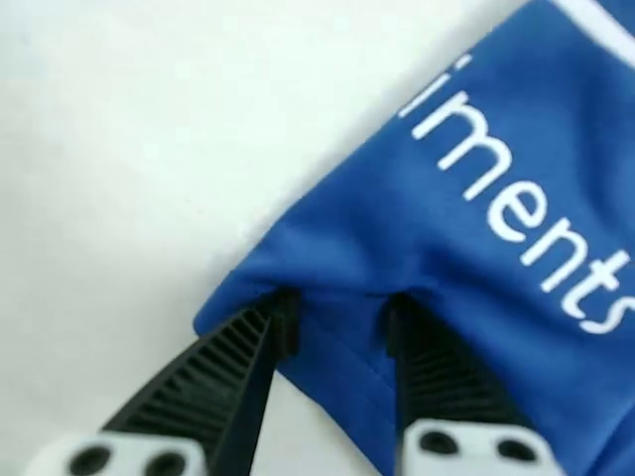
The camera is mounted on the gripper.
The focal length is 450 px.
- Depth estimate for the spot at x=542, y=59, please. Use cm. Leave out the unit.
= 10.3
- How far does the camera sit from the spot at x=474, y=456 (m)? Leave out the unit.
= 0.073
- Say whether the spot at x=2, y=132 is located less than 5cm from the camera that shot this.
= No.
